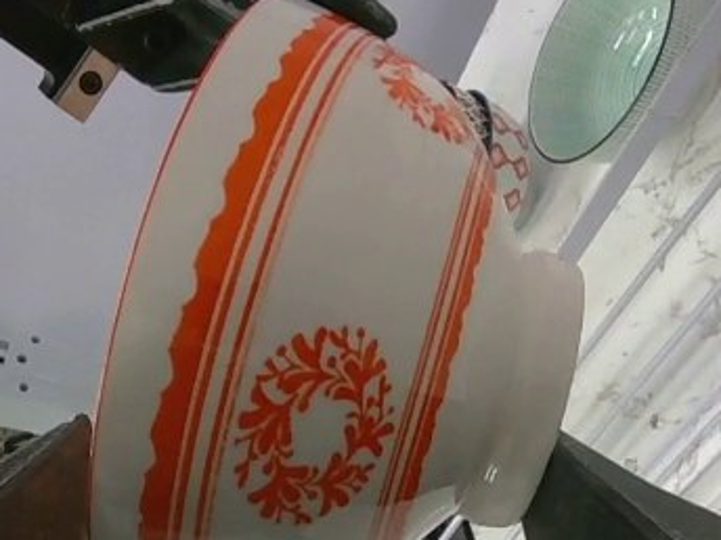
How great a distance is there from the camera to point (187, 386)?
9.8cm

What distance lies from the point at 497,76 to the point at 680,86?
1.326ft

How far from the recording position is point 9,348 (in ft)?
1.602

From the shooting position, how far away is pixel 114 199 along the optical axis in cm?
82.4

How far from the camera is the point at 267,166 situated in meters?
0.103

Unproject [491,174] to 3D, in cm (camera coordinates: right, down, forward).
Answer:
(2.1, -1.5, 13.3)

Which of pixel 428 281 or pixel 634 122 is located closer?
pixel 428 281

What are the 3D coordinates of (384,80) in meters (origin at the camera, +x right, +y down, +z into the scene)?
(0.003, -0.027, 0.120)

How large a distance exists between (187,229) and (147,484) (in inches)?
1.29

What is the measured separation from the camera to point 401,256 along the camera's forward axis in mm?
108

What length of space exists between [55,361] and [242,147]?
17.62 inches

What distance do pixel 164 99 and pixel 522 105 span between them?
1.134 feet

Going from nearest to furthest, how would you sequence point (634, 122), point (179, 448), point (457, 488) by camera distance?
1. point (179, 448)
2. point (457, 488)
3. point (634, 122)

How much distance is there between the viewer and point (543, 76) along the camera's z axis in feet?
1.548

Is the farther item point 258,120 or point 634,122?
point 634,122

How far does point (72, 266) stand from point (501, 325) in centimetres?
81.3

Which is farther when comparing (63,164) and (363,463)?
(63,164)

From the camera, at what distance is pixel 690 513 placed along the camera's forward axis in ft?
0.321

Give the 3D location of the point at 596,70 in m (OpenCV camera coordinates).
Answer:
(0.129, -0.110, 0.467)

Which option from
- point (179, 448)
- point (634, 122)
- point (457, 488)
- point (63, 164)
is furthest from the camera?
point (63, 164)

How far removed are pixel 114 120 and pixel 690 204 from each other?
1.796ft

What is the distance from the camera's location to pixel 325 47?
0.118m

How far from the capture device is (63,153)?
787mm
